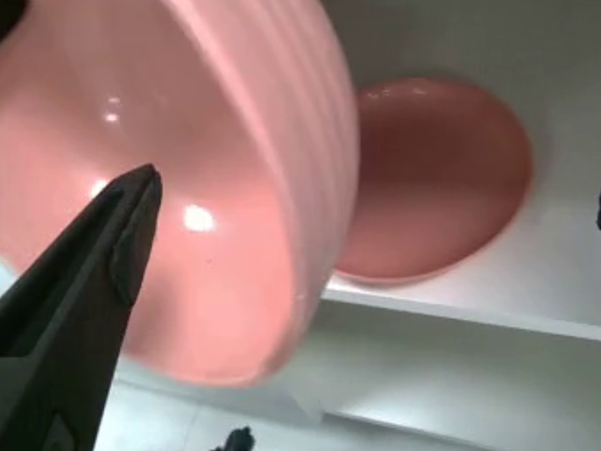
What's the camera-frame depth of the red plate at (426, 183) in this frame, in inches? The camera is 13.6 in from the red plate at (426, 183).
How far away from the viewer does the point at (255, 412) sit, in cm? About 74.1 cm from the camera.
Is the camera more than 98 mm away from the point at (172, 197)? Yes
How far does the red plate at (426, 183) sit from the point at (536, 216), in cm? Roughly 6.7 cm.
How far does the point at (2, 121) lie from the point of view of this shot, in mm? 186 mm or so.
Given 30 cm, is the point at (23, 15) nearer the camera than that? Yes
